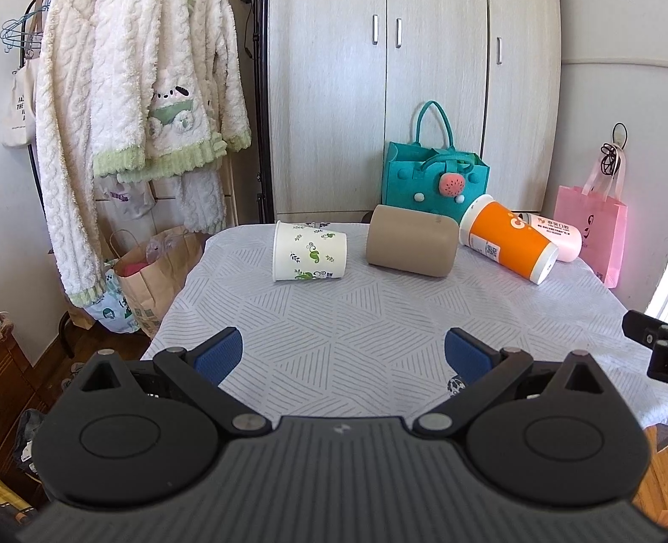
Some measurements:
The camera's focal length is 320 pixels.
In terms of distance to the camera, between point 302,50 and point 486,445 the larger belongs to point 302,50.
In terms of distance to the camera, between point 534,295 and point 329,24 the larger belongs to point 329,24.
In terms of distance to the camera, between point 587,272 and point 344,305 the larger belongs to point 587,272.
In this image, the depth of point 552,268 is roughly 41cm.
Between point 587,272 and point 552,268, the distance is 8cm.
